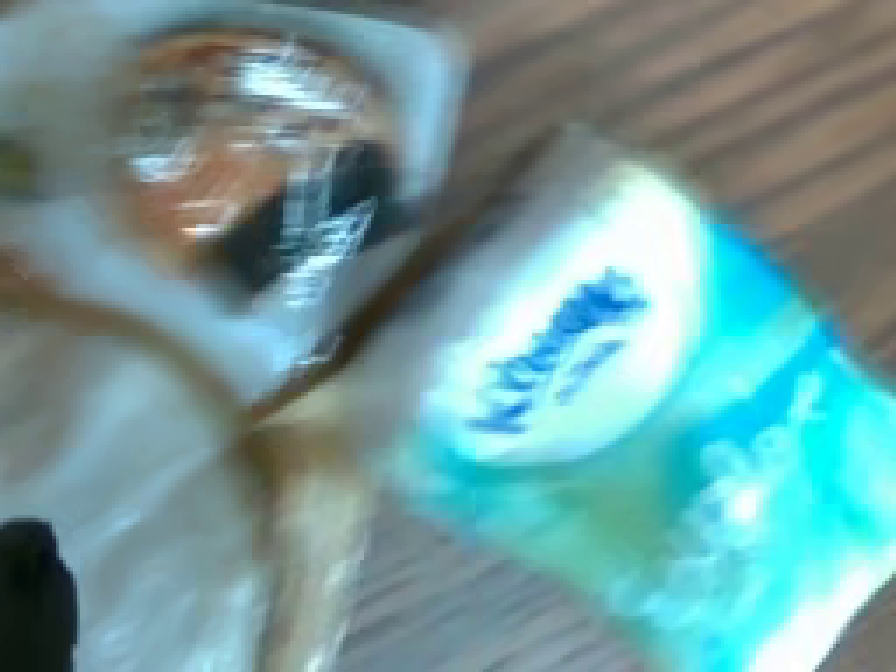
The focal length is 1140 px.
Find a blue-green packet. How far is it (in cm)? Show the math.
Position in the image: (635, 421)
Edge pixels: (453, 259), (853, 614)
Size in the image = sqrt((853 - 453)**2 + (614 - 259)**2) = 535 px
Real size ~ 6.6 cm
Depth = focal length * real size / size in the image = 1140 * 6.6 / 535 = 14.1 cm
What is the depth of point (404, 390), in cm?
14.7
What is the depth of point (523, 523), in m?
0.146
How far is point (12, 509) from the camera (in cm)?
13.2
